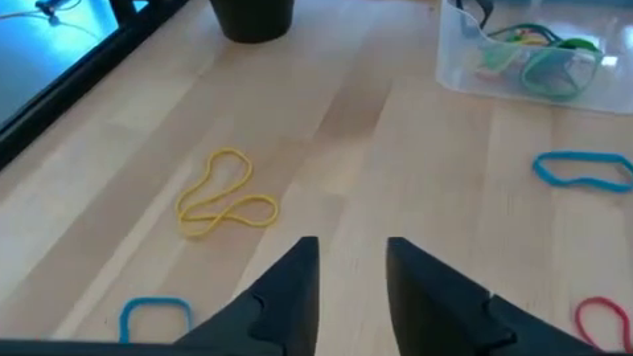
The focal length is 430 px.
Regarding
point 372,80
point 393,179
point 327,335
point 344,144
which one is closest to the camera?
point 327,335

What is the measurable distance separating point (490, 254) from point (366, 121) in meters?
0.155

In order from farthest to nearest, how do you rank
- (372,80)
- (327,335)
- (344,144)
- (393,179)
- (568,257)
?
(372,80) → (344,144) → (393,179) → (568,257) → (327,335)

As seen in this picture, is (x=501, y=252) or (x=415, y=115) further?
(x=415, y=115)

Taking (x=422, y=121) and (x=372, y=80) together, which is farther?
(x=372, y=80)

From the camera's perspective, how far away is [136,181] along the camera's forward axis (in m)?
0.339

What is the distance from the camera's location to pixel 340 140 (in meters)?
0.363

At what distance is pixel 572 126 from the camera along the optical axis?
36.7 cm

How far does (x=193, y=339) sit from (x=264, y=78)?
39.0 centimetres

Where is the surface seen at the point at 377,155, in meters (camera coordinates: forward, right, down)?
(0.351, 0.049, -0.018)

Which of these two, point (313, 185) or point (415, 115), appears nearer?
point (313, 185)

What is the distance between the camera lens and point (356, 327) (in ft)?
0.837

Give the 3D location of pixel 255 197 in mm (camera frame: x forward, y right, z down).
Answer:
(324, -46, 15)

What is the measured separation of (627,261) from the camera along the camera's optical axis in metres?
0.280

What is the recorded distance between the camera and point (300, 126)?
0.378 metres

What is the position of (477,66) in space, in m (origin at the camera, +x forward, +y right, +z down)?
(0.379, 0.140, -0.097)

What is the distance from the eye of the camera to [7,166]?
355 mm

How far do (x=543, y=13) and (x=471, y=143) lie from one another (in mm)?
239

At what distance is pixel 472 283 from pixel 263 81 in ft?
1.223

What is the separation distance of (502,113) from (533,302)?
0.589 feet

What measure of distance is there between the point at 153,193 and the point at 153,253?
0.184 ft

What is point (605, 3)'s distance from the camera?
47.1cm

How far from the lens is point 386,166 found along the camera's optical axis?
0.343 metres
